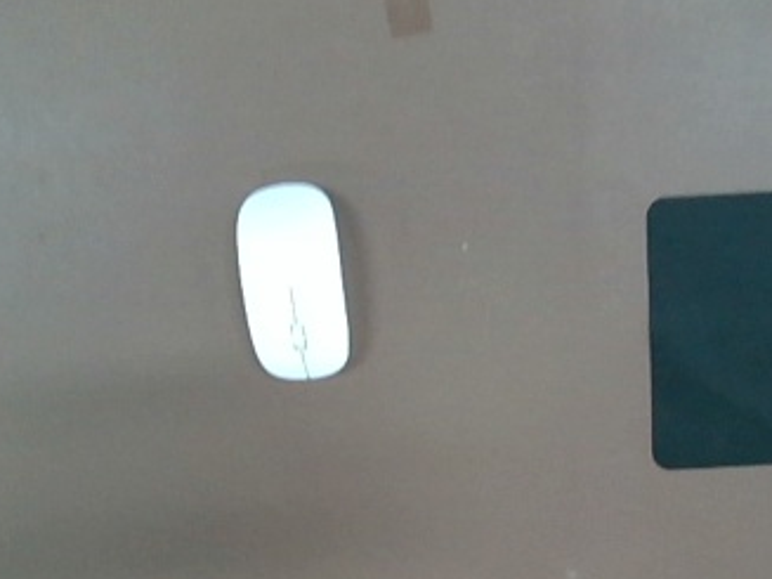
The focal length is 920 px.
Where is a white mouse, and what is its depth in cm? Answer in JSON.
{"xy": [289, 223], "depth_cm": 52.6}
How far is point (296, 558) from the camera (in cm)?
57.4
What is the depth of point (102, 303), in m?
0.544
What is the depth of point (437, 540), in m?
0.569
